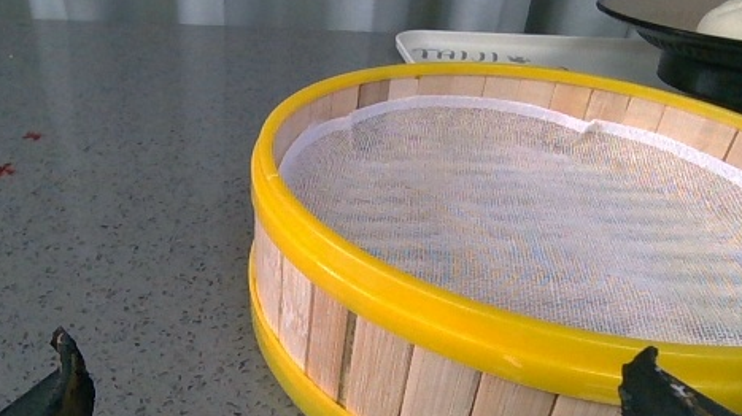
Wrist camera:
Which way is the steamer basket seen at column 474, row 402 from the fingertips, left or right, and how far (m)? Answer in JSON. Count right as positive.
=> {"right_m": 0.036}
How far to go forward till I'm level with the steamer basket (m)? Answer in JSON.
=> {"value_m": 0.041}
